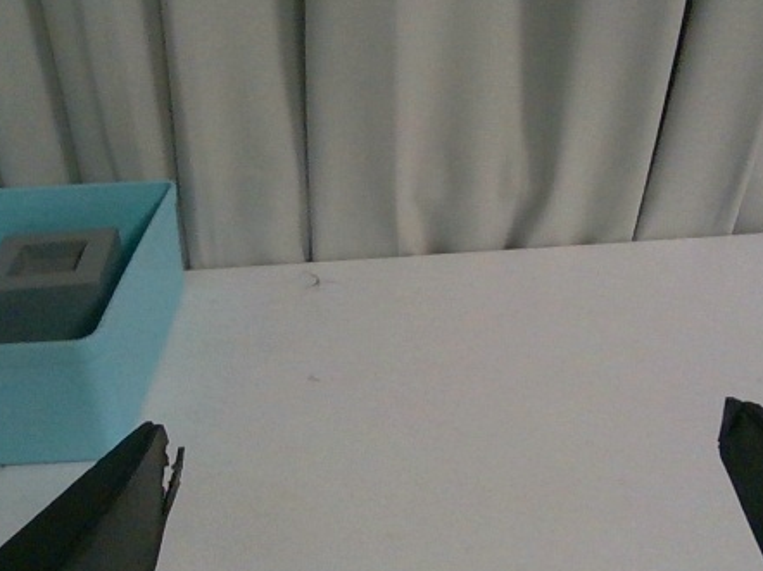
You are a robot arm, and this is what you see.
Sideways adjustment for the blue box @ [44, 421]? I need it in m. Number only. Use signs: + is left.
0.208
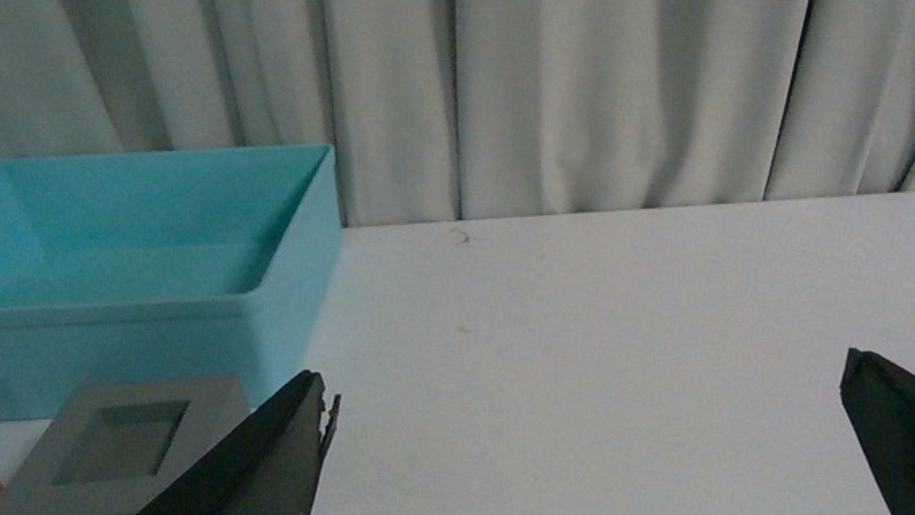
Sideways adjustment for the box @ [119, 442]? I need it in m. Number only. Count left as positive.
0.221
